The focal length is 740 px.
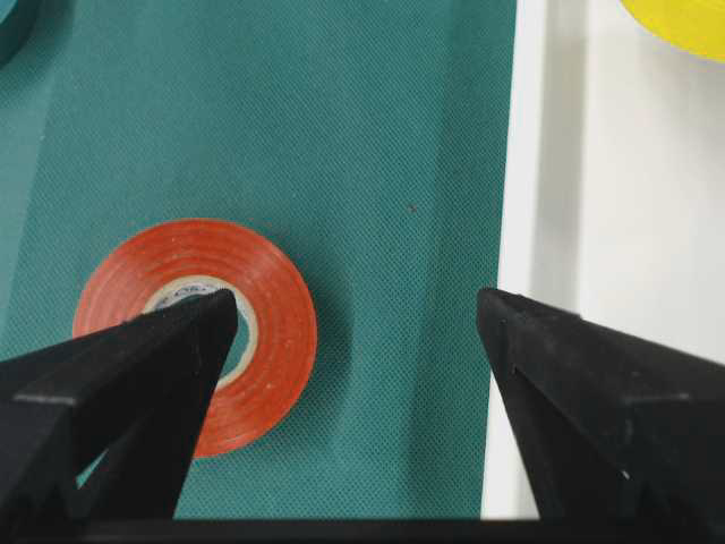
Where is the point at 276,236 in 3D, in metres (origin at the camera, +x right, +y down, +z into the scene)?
(-0.028, -0.016, 0.256)

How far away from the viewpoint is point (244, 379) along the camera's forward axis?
0.743 ft

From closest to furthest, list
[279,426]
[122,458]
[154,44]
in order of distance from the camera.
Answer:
[122,458] < [279,426] < [154,44]

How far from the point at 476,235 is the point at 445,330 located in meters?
0.037

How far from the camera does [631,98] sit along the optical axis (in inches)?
11.15

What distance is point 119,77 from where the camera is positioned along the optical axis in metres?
0.260

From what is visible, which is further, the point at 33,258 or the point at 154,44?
the point at 154,44

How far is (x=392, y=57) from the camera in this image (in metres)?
0.276

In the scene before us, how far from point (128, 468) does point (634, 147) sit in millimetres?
228

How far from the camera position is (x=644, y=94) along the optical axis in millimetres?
284

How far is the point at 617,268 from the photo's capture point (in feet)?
0.877

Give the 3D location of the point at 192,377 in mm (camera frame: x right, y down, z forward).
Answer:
(-30, 17, 133)

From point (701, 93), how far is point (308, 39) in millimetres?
154

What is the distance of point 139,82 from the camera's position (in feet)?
0.856

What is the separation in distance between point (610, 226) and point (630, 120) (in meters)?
0.044

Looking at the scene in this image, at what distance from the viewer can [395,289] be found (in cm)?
25.7

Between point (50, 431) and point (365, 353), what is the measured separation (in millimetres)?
174

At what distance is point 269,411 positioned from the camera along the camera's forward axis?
0.739 ft

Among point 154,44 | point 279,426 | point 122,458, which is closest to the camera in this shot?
point 122,458

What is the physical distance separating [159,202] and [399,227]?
84 mm

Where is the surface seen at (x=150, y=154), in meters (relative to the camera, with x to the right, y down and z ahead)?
(-0.072, -0.044, 0.256)

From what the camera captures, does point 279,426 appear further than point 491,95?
No
